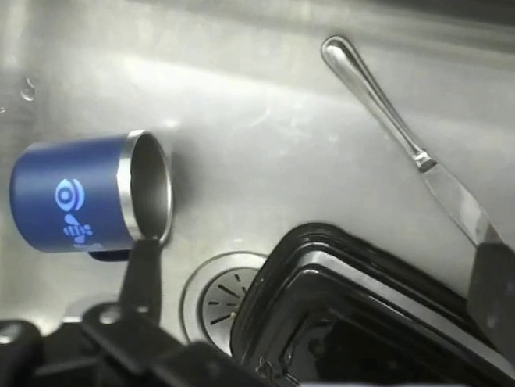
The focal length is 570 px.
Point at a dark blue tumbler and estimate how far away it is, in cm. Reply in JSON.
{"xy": [91, 191], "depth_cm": 42.4}
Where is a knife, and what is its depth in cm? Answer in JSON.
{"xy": [341, 57], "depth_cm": 42.6}
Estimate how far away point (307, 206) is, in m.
0.459
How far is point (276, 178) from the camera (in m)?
0.463
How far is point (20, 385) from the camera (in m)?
0.097
